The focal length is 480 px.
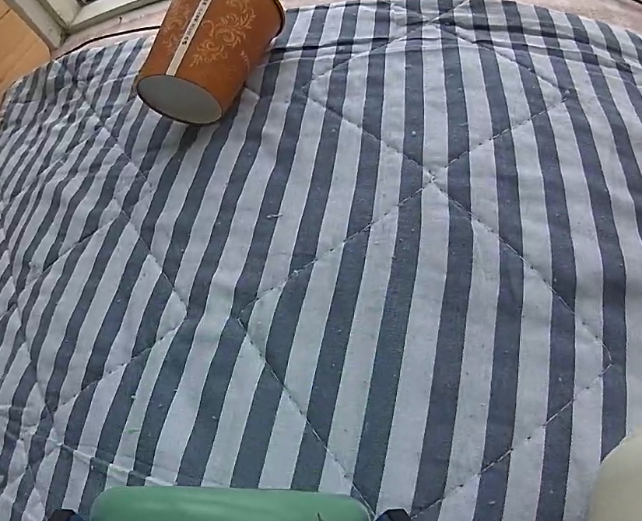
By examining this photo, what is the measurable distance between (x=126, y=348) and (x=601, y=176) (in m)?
0.23

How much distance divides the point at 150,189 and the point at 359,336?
151 millimetres

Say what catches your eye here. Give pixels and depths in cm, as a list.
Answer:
- quilt (302, 241): 20.9 cm
- orange paper cup (208, 49): 24.2 cm

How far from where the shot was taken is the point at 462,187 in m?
0.20

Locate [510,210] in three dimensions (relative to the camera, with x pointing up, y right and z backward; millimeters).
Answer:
(25, 80, -193)

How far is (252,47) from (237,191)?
0.10 metres

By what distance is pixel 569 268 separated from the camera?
0.17m

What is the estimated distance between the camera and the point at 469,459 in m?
0.14

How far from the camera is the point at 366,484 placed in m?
0.15

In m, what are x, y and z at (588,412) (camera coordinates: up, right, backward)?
(-0.044, 0.095, -0.143)

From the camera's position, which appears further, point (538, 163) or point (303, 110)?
point (303, 110)

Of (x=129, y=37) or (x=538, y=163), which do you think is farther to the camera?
(x=129, y=37)

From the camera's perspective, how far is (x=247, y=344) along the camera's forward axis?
187mm

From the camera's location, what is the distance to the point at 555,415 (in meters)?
0.15

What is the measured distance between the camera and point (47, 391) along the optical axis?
0.20 m

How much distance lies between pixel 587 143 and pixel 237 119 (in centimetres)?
18.9

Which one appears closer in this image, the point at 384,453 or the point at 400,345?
the point at 384,453

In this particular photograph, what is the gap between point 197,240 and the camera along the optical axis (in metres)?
0.23
